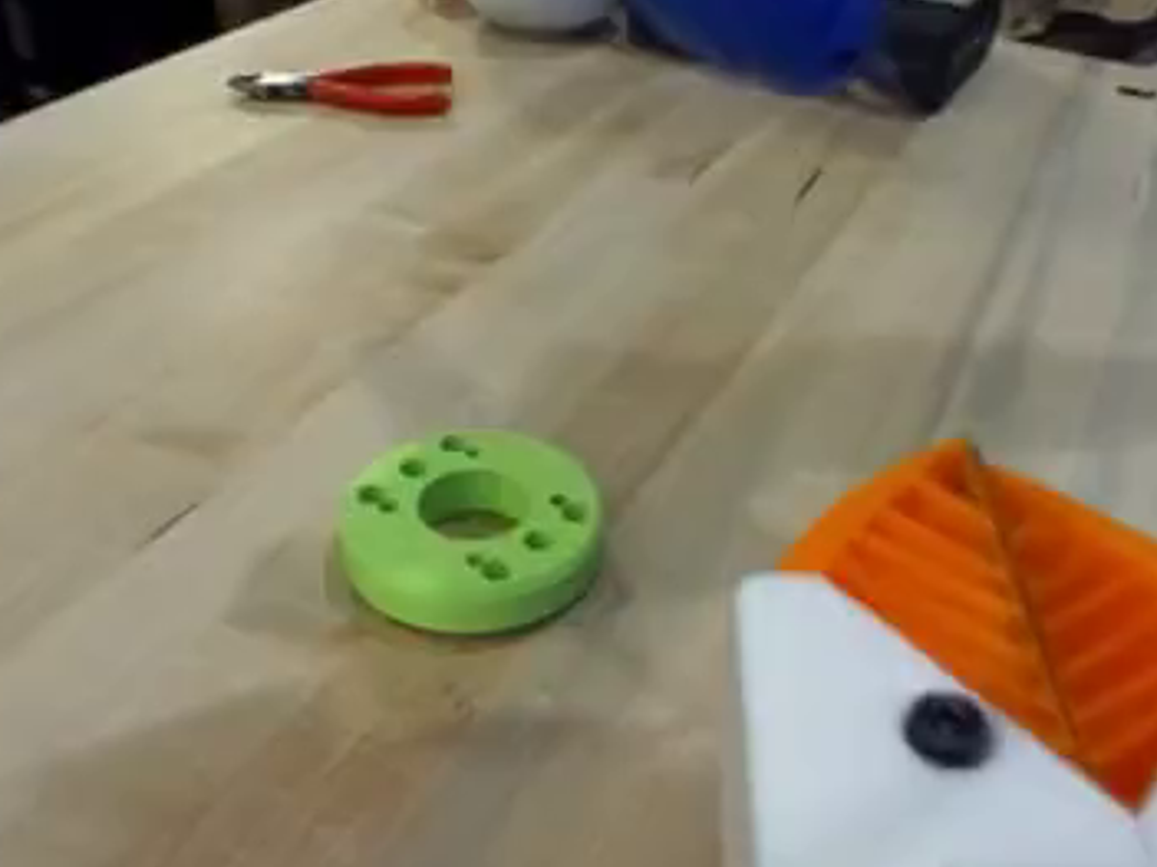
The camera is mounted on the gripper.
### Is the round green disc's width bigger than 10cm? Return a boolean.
false

